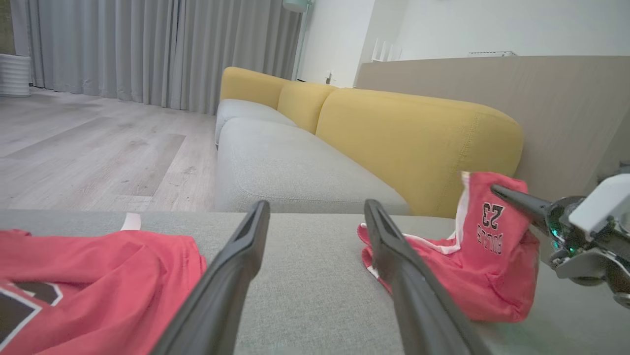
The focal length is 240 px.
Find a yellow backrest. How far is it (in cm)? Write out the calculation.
Location: (419, 138)
Edge pixels: (410, 207), (424, 97)
Span in the image = √((424 − 410)² + (207 − 97)²) = 111 px
Real span ≈ 41.0 cm
Distance from the camera = focal length × real span / span in the image = 240 × 41.0 / 111 = 88.6 cm
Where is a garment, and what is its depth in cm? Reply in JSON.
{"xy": [95, 291], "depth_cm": 17.8}
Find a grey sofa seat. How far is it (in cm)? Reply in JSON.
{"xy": [278, 165], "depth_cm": 70.8}
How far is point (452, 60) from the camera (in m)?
1.08
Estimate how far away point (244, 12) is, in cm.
294.9
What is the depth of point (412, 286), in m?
0.07
